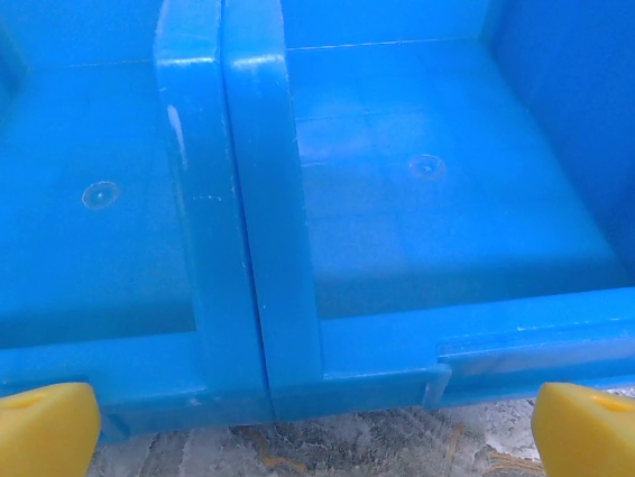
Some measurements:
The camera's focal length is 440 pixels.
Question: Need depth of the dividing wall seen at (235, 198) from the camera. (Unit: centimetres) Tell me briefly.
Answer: Looking through the camera, the dividing wall seen at (235, 198) is about 7.9 centimetres away.

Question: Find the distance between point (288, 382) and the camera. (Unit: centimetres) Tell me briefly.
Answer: Along the camera's viewing axis, point (288, 382) is 9.7 centimetres out.

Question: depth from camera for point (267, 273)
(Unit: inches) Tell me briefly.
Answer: From the lens, point (267, 273) is about 3.4 inches away.

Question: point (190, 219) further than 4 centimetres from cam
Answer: Yes.

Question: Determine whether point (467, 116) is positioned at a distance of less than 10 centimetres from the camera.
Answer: No.

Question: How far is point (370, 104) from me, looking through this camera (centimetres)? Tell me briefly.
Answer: Relative to the camera, point (370, 104) sits at a depth of 23.9 centimetres.

